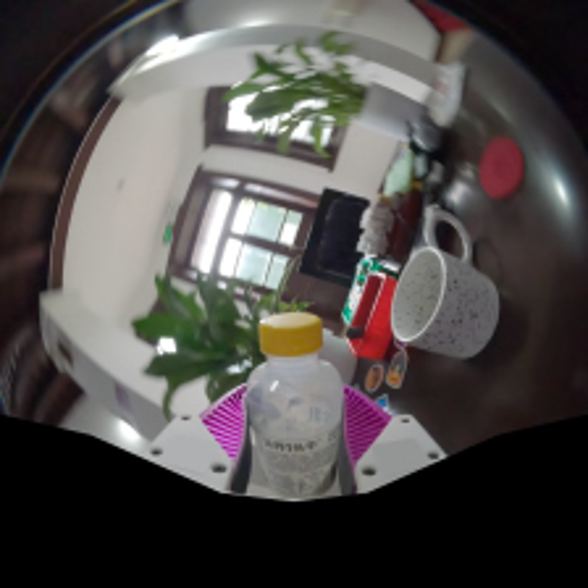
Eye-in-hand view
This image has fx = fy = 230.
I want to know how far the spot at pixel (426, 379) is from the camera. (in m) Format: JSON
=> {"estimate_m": 0.234}
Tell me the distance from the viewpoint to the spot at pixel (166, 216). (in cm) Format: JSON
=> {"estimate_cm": 316.0}
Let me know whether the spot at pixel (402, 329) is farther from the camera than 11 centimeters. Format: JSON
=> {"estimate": true}
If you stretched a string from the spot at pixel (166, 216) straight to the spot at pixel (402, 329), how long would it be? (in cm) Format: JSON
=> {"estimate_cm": 389.0}
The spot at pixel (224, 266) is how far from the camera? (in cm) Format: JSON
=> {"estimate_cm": 364.4}
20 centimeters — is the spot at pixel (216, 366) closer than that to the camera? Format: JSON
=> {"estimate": false}
